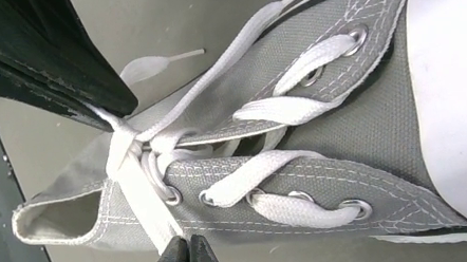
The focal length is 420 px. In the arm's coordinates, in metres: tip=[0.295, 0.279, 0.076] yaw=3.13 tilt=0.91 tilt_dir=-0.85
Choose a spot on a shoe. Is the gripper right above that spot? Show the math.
Shoe: pixel (367, 107)
Where the gripper would land: (278, 207)
Error right in the image: about 0.052 m
Error up in the image: about 0.051 m
Image right, in the arm's axes = (cos(yaw), sin(yaw)) = (cos(3.13), sin(3.13)) = (-1.000, 0.012)
Image up, in the arm's axes = (-sin(yaw), cos(yaw)) = (-0.012, -1.000)
Move = error right * image right + error up * image up = 0.052 * (-1.000, 0.012) + 0.051 * (-0.012, -1.000) = (-0.053, -0.050) m
Target = tip + move = (0.295, 0.279) + (-0.053, -0.050) = (0.242, 0.229) m
Length of the move = sqrt((-0.053)^2 + (-0.050)^2) = 0.073 m
Lined up (within 0.02 m)? 0.073 >= 0.02, so no
